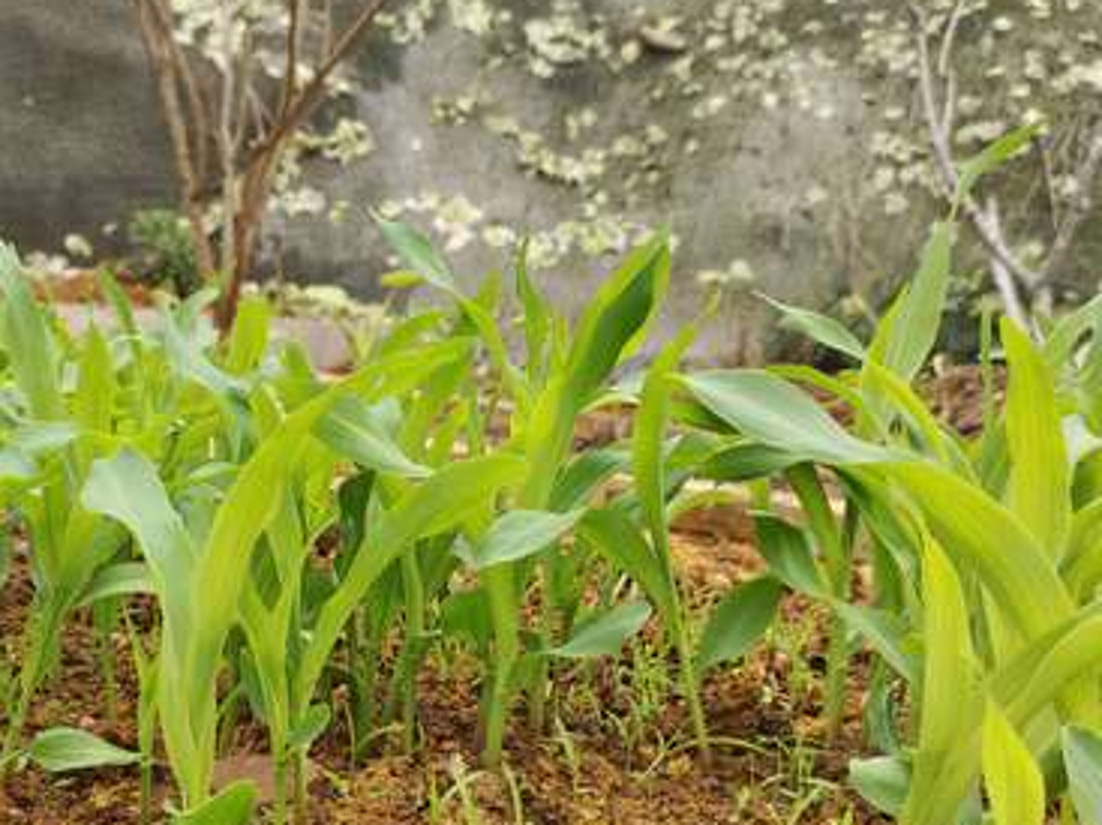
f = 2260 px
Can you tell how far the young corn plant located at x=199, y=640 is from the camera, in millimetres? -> 517 millimetres
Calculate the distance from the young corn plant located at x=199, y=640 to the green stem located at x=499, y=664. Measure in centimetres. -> 11.7 centimetres
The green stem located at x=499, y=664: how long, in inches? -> 2.1 inches
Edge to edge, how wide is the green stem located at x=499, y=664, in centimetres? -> 0.6 centimetres
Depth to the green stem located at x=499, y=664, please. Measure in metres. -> 0.608 metres
